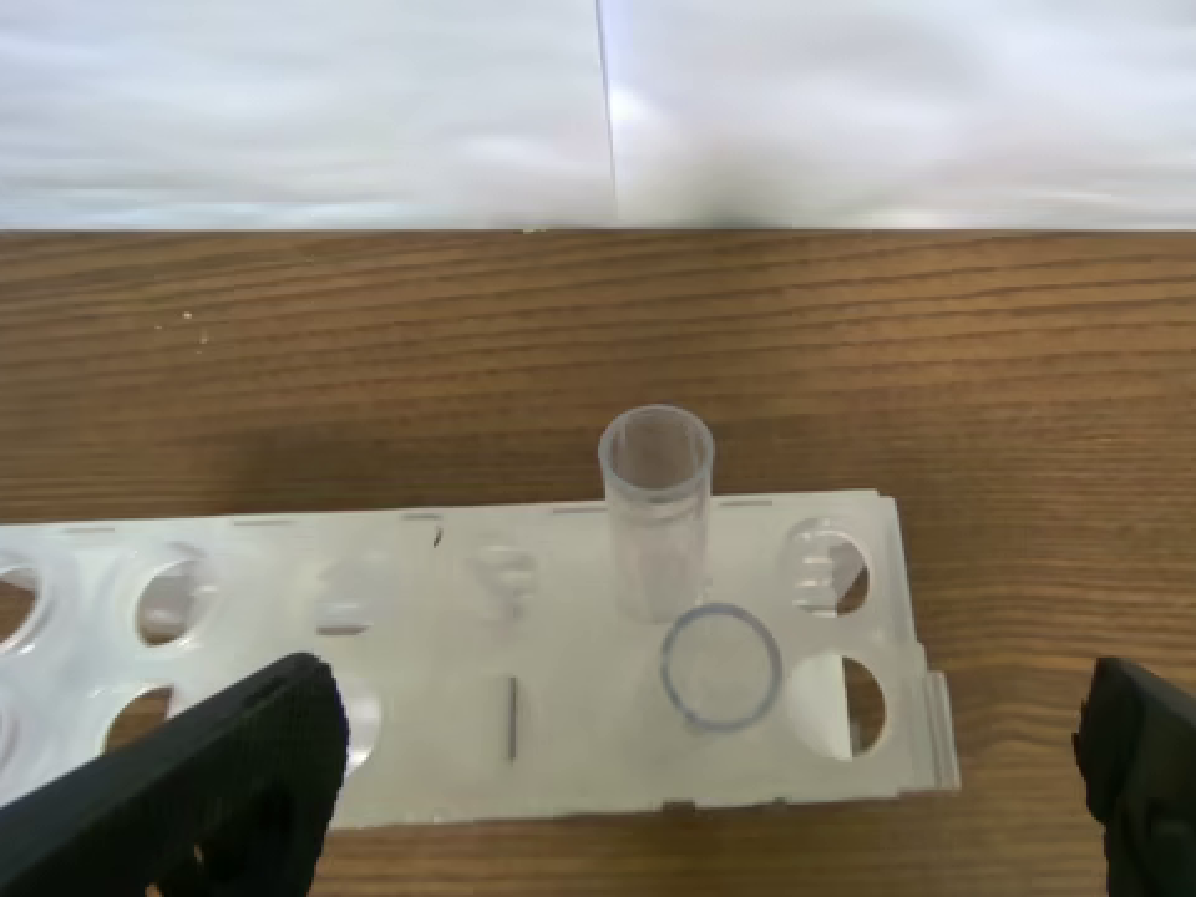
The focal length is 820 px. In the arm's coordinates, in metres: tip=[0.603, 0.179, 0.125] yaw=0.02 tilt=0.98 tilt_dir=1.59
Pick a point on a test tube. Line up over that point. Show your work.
Test tube: pixel (654, 589)
Where the gripper would land: (707, 757)
Gap right in the picture ≈ -0.011 m
Gap up in the picture ≈ 0.028 m
Picture right, in the arm's axes = (cos(yaw), sin(yaw)) = (cos(0.02), sin(0.02)) = (1.000, 0.020)
Picture up, in the arm's axes = (-sin(yaw), cos(yaw)) = (-0.020, 1.000)
Move = gap right * picture right + gap up * picture up = -0.011 * (1.000, 0.020) + 0.028 * (-0.020, 1.000) = (-0.012, 0.028) m
Target = tip + move = (0.603, 0.179) + (-0.012, 0.028) = (0.591, 0.207) m
Distance to move = sqrt((-0.012)^2 + 0.028^2) = 0.030 m
Already lined up (within 0.02 m)? 0.030 >= 0.02, so no
